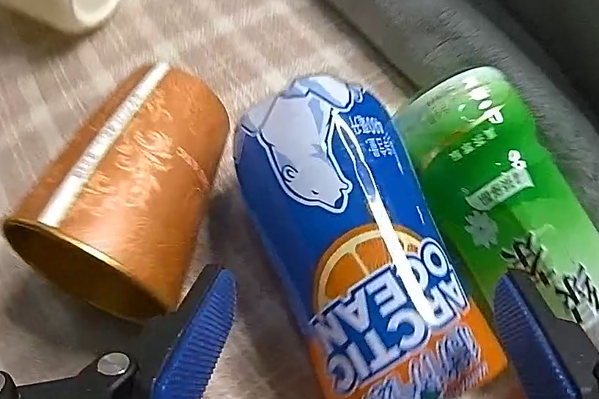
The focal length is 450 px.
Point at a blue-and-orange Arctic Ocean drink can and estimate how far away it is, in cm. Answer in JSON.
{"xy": [388, 318], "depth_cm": 12.8}
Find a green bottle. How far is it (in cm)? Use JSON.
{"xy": [498, 196], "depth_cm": 16.8}
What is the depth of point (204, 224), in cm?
18.7
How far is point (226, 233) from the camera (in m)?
0.188
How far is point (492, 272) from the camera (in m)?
0.173
